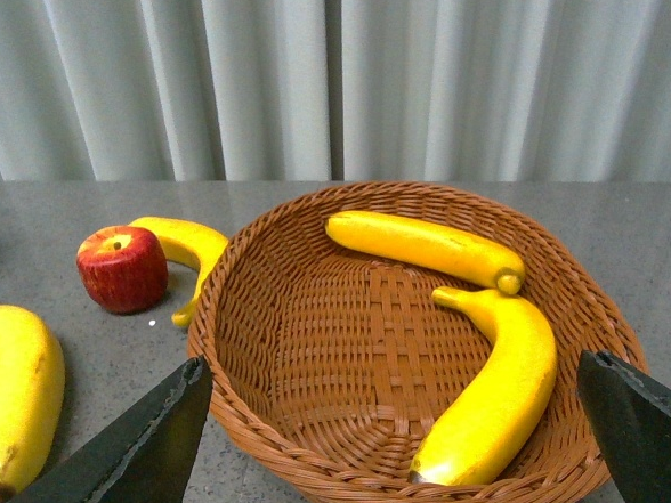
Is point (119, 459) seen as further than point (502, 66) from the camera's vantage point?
No

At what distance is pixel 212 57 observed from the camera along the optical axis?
23.33 inches

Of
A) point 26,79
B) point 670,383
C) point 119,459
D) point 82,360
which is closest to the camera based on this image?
point 119,459

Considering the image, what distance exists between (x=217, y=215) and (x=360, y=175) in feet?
0.723

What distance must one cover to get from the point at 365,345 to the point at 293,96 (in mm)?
416

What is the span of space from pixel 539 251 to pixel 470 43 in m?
0.354

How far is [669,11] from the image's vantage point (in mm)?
559

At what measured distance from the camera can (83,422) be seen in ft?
0.947

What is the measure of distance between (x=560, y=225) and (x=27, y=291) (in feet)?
1.849

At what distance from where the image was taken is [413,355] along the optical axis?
31.9 centimetres

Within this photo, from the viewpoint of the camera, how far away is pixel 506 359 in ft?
0.860

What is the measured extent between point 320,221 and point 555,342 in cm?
22.3

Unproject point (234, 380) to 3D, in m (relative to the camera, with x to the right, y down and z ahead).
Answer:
(-0.055, 0.071, 0.249)

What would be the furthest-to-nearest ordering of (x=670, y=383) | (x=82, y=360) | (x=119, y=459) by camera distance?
(x=82, y=360)
(x=670, y=383)
(x=119, y=459)

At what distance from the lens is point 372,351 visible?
321 mm

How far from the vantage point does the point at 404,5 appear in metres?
0.568

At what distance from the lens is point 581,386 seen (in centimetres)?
9.8

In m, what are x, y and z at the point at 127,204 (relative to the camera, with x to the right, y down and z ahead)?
(-0.271, -0.061, 0.595)

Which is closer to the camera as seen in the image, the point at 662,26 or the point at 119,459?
the point at 119,459

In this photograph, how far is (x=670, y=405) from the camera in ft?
0.246

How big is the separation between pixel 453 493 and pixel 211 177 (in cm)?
60.8

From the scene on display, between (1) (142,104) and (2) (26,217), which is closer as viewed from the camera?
(2) (26,217)

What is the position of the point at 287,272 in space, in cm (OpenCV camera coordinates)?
(-4.1, 1.8, 38.9)
